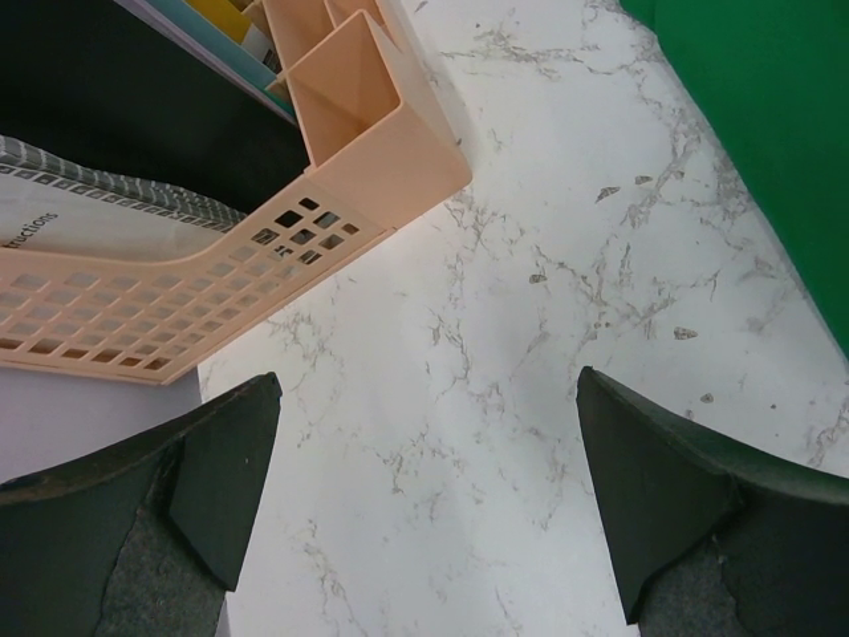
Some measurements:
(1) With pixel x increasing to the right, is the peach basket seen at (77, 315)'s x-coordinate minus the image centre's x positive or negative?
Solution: negative
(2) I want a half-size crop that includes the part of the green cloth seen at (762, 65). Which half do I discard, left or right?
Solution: left
